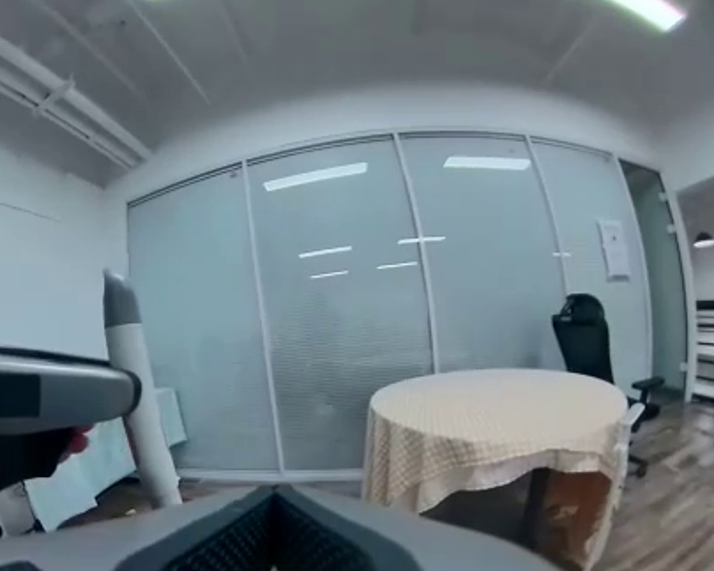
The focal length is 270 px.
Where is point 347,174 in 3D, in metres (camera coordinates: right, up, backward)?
(-0.044, 0.765, -1.876)

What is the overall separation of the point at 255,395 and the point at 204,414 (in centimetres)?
44.7

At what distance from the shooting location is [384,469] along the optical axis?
0.787 meters

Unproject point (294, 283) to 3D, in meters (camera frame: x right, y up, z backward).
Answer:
(-0.401, 0.019, -1.727)

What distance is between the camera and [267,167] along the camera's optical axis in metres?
1.855

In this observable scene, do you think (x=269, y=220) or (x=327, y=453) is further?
(x=269, y=220)

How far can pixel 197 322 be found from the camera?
163.7 cm

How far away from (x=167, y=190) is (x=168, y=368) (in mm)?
1432

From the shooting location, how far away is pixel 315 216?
1.811 metres

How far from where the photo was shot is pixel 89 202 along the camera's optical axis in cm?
156.1

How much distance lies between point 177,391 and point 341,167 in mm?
2011

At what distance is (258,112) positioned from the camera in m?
1.941

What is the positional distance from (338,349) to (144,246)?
5.612ft

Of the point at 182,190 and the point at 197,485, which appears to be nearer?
the point at 197,485

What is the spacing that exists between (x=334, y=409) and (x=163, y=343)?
53.54 inches

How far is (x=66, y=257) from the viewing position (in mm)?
1252

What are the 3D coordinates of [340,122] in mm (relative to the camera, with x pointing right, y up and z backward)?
(-70, 1208, -1956)

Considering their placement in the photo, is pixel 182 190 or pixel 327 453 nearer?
pixel 327 453

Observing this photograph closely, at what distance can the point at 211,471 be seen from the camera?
1.455 m

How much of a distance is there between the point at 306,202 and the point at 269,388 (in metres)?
1.285

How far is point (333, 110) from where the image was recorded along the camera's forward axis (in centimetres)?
197.3
